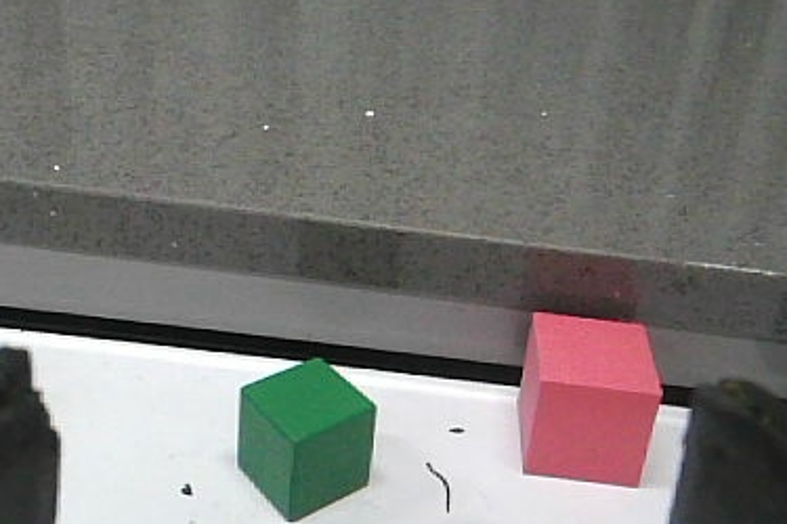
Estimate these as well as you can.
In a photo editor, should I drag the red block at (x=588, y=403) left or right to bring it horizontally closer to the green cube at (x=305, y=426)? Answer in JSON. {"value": "left"}
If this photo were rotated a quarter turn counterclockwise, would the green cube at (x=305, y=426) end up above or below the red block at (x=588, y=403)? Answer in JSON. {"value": "below"}
